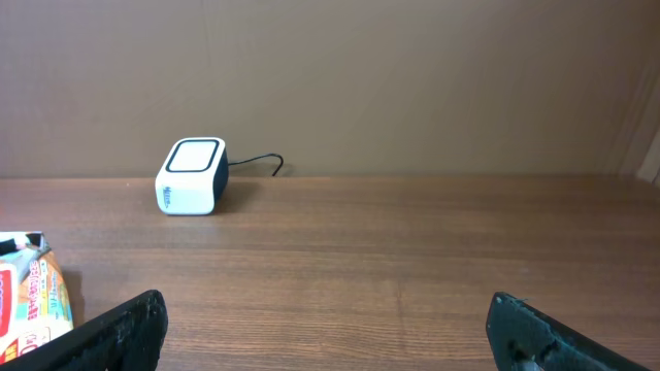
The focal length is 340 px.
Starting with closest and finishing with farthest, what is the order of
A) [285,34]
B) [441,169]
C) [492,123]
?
[285,34] → [492,123] → [441,169]

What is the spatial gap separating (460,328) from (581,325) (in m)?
0.115

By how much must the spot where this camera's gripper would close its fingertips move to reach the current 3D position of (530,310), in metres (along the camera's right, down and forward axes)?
(0.049, -0.005, -0.016)

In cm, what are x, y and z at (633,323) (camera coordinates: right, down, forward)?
(29.1, 13.2, 31.5)

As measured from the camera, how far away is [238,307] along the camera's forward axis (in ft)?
1.117

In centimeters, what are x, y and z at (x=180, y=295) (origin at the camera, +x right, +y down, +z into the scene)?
(-15.7, 11.9, 35.7)

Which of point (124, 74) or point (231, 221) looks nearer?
point (231, 221)

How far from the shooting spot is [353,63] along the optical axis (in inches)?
21.85

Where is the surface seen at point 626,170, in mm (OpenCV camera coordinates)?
(562, -26, 622)

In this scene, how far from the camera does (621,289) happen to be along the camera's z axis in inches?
13.94

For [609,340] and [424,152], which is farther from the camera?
[424,152]

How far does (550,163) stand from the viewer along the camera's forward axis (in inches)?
24.48

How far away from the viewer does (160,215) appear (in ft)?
1.678

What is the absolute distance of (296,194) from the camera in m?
0.566

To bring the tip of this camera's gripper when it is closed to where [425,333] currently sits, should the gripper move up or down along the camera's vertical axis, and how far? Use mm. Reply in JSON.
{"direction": "down", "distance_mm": 103}

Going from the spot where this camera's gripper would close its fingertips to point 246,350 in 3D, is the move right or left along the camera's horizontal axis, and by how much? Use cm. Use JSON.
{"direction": "left", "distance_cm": 7.0}

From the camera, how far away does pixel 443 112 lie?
587 millimetres

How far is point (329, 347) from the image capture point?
296mm

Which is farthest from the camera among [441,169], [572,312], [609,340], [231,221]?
[441,169]

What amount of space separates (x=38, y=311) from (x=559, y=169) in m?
0.776

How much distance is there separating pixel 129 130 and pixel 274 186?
0.295m

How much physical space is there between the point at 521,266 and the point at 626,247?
0.155m

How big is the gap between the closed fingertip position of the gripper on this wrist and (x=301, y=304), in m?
0.265

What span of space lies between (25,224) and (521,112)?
2.692 feet

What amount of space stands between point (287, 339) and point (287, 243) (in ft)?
0.493

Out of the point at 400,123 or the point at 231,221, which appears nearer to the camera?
the point at 231,221

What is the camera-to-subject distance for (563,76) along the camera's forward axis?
1.815 feet
